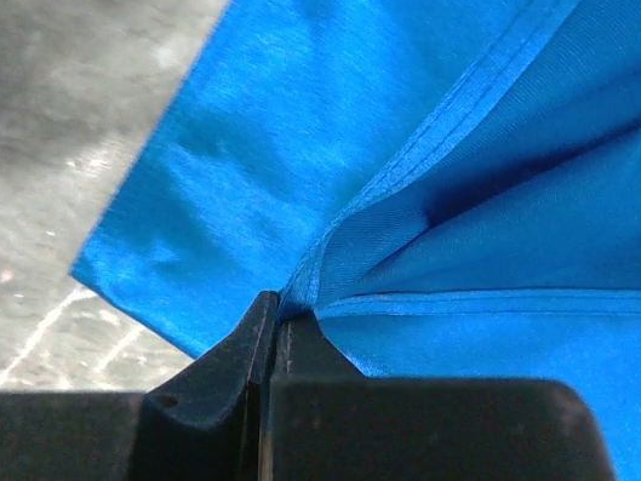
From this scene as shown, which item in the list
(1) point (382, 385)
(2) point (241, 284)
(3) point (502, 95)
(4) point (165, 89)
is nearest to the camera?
(1) point (382, 385)

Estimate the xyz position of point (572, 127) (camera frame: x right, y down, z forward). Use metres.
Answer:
(0.076, -0.034, 0.161)

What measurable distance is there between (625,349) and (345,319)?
0.320ft

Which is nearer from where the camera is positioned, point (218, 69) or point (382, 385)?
point (382, 385)

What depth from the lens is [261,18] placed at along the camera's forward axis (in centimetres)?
16.2

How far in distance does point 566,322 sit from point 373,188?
0.082 metres

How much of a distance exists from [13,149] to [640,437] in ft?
0.846

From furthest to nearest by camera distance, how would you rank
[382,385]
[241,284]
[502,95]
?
[241,284], [502,95], [382,385]

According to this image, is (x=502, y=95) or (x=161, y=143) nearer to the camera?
(x=502, y=95)

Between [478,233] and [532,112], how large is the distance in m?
0.040

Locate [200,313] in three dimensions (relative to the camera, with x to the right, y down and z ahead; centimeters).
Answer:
(-4.7, 2.8, 20.4)

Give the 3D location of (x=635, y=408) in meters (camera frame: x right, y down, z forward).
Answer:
(0.114, 0.061, 0.192)

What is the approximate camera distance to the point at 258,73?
16.9 centimetres

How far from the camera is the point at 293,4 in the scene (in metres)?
0.160

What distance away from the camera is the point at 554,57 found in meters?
0.152

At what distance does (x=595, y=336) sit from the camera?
0.184 metres

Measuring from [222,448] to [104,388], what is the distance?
0.213m

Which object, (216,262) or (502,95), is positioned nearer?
(502,95)

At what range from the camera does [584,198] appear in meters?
0.163

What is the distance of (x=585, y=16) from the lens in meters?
0.148

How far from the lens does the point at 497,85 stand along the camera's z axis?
157 millimetres

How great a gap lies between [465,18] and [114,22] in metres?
0.113

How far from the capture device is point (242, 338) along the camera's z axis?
0.104 m
